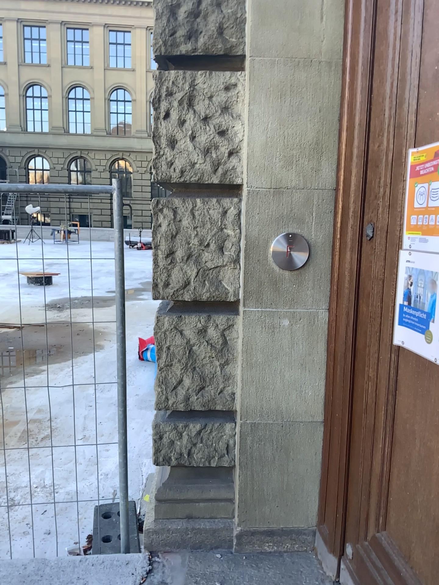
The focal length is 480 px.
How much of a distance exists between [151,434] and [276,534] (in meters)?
0.74

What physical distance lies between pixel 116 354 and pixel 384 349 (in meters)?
1.23

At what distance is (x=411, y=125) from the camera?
4.77 feet

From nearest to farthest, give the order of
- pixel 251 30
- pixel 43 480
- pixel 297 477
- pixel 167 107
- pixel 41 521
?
pixel 251 30
pixel 167 107
pixel 297 477
pixel 41 521
pixel 43 480

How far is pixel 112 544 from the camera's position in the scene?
261 cm

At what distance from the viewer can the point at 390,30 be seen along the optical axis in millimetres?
1572

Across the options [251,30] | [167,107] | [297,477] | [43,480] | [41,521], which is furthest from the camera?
[43,480]

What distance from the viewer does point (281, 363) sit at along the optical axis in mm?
2109

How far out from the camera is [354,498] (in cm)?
189

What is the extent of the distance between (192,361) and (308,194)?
34.8 inches

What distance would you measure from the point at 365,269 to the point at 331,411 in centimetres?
67

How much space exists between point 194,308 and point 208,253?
26 cm

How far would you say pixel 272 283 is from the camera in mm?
2057

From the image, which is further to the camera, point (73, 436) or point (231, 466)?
point (73, 436)

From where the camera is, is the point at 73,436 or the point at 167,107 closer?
the point at 167,107

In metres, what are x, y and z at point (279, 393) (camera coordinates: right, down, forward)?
(0.26, 0.47, 2.13)

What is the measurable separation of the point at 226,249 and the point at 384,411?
91cm

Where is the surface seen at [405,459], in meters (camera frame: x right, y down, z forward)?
(0.57, 0.53, 1.49)

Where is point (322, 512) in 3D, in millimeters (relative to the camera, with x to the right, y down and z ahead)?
(451, 982, 2107)

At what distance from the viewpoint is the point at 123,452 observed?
2.40 m

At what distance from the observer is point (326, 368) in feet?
6.91

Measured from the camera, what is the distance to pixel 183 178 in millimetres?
2047

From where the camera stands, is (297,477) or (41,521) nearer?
(297,477)
